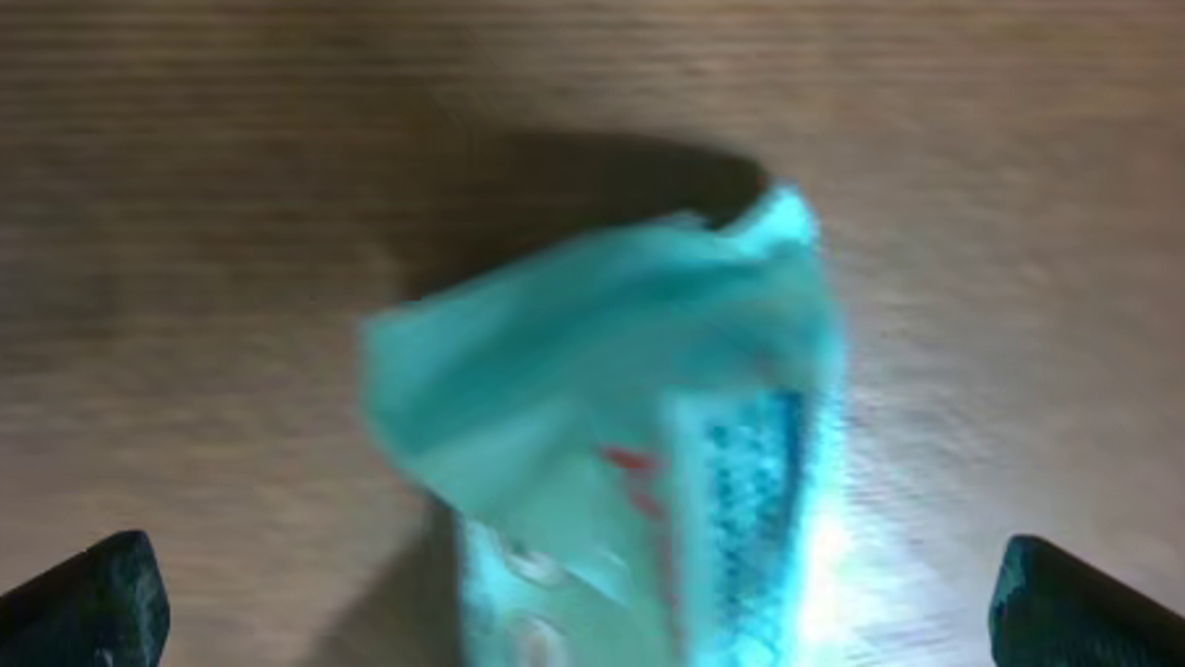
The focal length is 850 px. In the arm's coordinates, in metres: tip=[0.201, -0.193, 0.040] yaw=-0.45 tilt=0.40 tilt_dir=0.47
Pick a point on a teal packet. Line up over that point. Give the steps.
Teal packet: at (602, 388)
Where the gripper would land: (579, 579)
Error right in the image ≈ 0.003 m
Error up in the image ≈ 0.022 m
Image right, in the arm's axes = (cos(yaw), sin(yaw)) = (cos(-0.45), sin(-0.45)) = (0.900, -0.435)
Image up, in the arm's axes = (-sin(yaw), cos(yaw)) = (0.435, 0.900)
Move = error right · image right + error up · image up = 0.003 · (0.900, -0.435) + 0.022 · (0.435, 0.900) = (0.012, 0.018) m
Target = tip + move = (0.201, -0.193) + (0.012, 0.018) = (0.213, -0.175) m
Length of the move = √(0.012² + 0.018²) = 0.022 m
Already lined up (within 0.02 m)? 0.022 ≥ 0.02, so no
